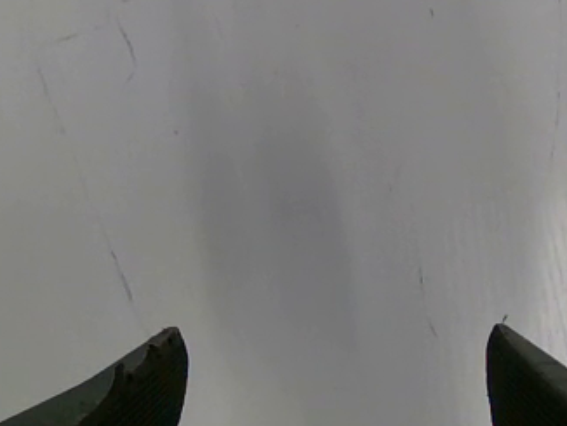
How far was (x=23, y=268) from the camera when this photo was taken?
0.302m

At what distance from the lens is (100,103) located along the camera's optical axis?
0.936 ft

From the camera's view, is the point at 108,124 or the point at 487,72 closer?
the point at 487,72

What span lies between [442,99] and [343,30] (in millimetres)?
45

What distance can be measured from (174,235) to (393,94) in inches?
4.08

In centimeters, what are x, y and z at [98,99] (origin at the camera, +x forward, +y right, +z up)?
(28.5, -7.4, 4.6)

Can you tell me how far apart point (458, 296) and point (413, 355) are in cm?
2.9

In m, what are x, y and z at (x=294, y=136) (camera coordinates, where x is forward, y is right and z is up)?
(0.263, 0.005, 0.029)

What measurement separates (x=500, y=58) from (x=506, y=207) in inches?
2.08

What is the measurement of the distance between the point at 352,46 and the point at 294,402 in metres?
0.140

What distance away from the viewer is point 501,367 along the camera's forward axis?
0.431 feet

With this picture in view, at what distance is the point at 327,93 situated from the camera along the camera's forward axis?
258 mm

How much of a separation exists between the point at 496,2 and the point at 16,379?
9.98 inches

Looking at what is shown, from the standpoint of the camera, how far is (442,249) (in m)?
0.249

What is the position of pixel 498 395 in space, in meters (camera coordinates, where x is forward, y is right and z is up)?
(0.135, 0.044, -0.037)

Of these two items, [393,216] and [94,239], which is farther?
[94,239]

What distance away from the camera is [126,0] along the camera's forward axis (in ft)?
0.914

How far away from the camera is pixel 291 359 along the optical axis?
0.884ft

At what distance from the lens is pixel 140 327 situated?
28.8cm

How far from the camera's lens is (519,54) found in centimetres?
23.7

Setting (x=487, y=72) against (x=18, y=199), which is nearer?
(x=487, y=72)
